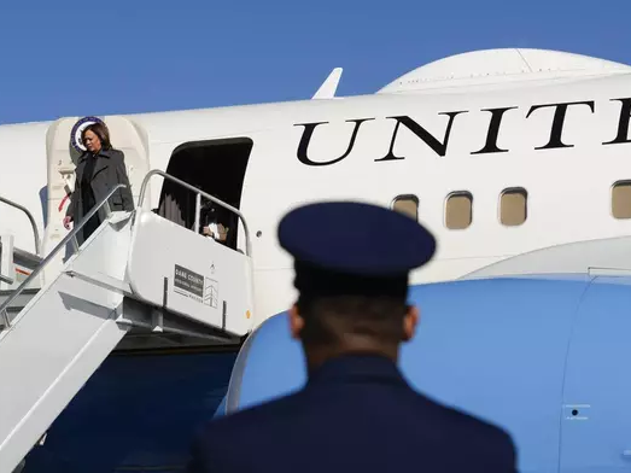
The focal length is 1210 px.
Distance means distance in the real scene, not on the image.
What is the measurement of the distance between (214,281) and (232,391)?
111 inches

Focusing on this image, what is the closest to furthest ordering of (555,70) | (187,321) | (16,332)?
(16,332) → (187,321) → (555,70)

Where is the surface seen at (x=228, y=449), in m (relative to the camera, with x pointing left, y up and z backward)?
(0.14, -0.34, -1.91)

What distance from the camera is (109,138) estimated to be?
11.2m

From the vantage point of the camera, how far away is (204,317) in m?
9.47

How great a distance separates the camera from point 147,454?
34.1 ft

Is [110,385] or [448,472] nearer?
[448,472]

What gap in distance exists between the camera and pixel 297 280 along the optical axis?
82.3 inches

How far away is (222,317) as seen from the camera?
975 cm

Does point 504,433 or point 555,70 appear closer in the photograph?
point 504,433

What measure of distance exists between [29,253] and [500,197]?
419cm

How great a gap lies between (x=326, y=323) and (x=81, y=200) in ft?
29.0

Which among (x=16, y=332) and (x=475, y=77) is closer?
(x=16, y=332)

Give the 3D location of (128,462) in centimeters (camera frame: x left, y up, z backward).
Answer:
(162, -195, -1045)

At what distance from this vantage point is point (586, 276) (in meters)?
7.19

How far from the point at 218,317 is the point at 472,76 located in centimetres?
400

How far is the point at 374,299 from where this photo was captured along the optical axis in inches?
79.7

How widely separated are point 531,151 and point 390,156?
128 centimetres

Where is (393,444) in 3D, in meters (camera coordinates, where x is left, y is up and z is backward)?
(-0.12, -0.33, -1.90)

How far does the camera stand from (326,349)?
203cm

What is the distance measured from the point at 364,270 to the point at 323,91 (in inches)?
462

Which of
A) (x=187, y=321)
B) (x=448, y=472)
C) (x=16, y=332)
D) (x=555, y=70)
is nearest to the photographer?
(x=448, y=472)

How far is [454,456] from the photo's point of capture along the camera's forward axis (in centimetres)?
190
